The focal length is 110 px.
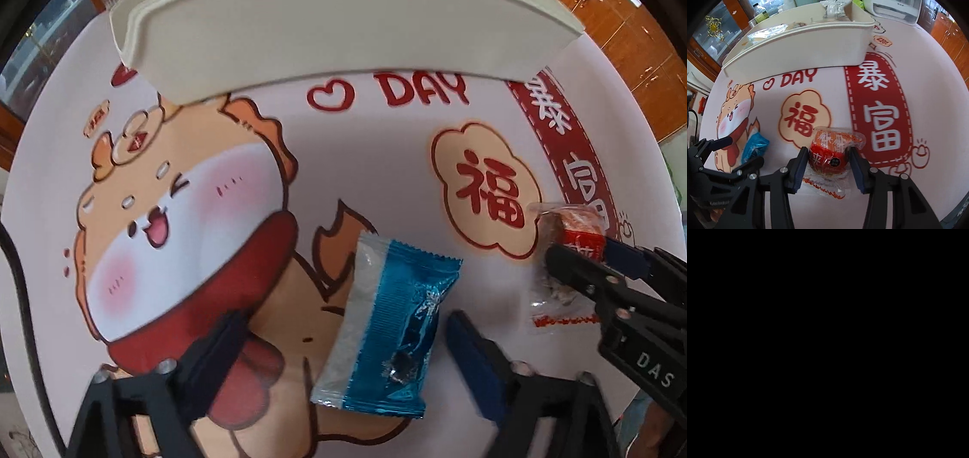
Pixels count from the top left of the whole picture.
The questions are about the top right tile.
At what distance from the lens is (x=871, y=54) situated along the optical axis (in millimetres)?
174

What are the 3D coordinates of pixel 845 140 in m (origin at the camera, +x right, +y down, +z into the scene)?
(0.017, 0.019, 0.103)

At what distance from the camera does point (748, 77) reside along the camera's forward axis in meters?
0.171

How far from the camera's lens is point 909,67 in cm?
15.6

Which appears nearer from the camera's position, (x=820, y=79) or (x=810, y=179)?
(x=810, y=179)

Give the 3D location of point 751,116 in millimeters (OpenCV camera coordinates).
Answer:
(-147, -9, 167)

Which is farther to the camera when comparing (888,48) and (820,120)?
(888,48)

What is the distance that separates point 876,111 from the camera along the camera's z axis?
13.9cm

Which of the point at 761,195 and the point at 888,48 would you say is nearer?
the point at 761,195

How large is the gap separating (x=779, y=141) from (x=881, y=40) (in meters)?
0.312

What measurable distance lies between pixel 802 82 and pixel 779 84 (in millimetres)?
49

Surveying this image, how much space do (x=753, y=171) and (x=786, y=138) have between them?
0.068 metres

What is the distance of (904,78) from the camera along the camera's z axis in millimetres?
150

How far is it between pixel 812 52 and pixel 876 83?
11.0cm

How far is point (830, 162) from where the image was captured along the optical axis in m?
0.095

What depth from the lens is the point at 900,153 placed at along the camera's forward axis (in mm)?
118

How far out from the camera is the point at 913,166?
0.108m
